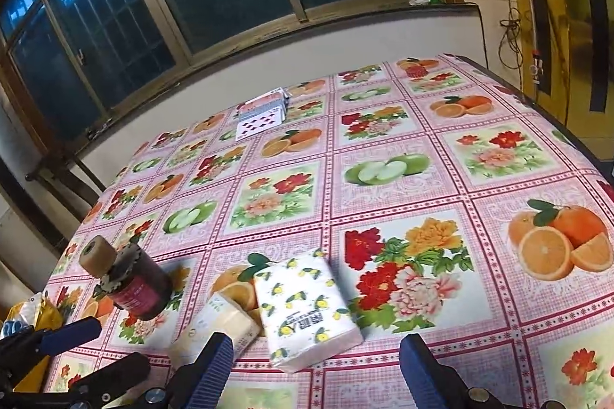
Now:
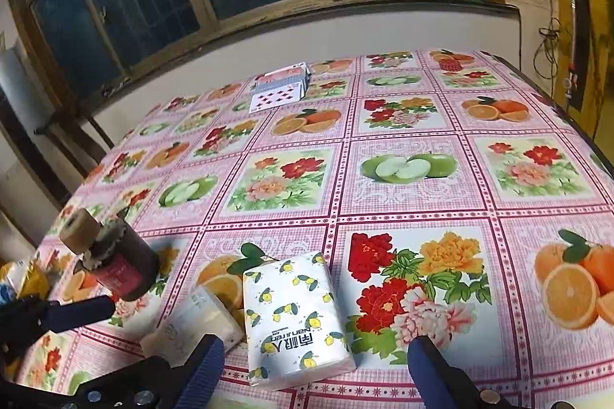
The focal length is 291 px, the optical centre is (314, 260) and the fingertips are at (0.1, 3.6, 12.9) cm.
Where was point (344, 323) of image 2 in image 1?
[347, 304]
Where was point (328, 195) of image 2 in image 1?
[319, 202]
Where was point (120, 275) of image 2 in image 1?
[138, 295]
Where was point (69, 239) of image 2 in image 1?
[89, 263]
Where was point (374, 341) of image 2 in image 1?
[375, 317]
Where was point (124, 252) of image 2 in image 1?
[140, 274]
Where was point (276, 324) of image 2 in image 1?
[289, 310]
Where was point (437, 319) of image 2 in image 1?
[428, 290]
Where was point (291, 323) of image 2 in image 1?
[302, 307]
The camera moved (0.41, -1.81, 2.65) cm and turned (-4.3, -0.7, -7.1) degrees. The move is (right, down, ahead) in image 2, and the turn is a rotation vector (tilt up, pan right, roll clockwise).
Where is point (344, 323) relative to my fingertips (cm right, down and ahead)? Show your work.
In image 1: (347, 304)
Lens distortion: small
Corrected for the turn = (347, 304) rotated by (4.3, 0.7, 7.1) degrees = (346, 286)
Shift in y = 286 - 323 = -37 px
Pixels from centre = 286 - 260 = 26 px
Depth = (focal length * move down - pixels from centre * move ahead) / shift = (291 * (-1.81) - 26 * 2.65) / (-37) = (-526.71 - 68.9) / (-37) = -595.61 / (-37) = 16.1 cm
Right of the camera = (x - centre x) * depth / focal length = (344 - 314) * 16.1 / 291 = 1.7 cm
Down from the camera = (y - centre y) * depth / focal length = (323 - 260) * 16.1 / 291 = 3.5 cm
Offset = (right, down, depth) - fingertips = (1.7, 3.5, 16.1) - (0.1, 3.6, 12.9) = (1.6, -0.1, 3.2) cm
Would the fingertips close on that exact spot? no
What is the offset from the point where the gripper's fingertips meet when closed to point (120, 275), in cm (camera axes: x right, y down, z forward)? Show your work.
In image 1: (138, 295)
Lens distortion: significant, but it mostly cancels in the depth
Corrected for the turn = (138, 295) rotated by (4.3, 0.7, 7.1) degrees = (142, 251)
Shift in y = 251 - 275 = -24 px
Pixels from centre = 251 - 260 = -9 px
Depth = (focal length * move down - pixels from centre * move ahead) / shift = (291 * (-1.81) - (-9) * 2.65) / (-24) = (-526.71 - (-23.85)) / (-24) = -502.86 / (-24) = 21.0 cm
Right of the camera ~ -16.7 cm
Down from the camera ~ 1.3 cm
Offset = (right, down, depth) - fingertips = (-16.7, 1.3, 21.0) - (0.1, 3.6, 12.9) = (-16.8, -2.3, 8.1) cm
Would the fingertips close on that exact spot? no
